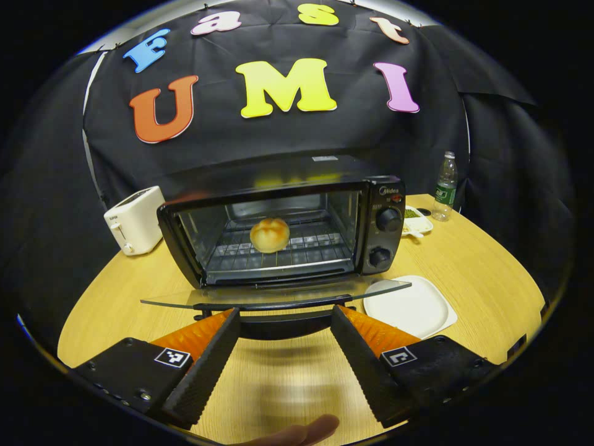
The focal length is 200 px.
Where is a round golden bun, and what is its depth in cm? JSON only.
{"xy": [270, 235], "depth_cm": 31.1}
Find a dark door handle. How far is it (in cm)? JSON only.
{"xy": [281, 326], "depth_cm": 13.3}
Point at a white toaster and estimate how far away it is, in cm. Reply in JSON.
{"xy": [135, 220], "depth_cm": 38.7}
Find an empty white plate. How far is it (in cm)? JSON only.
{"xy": [411, 306], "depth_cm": 22.9}
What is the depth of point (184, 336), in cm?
9.0
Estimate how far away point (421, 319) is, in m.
0.20
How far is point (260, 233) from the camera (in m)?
0.31
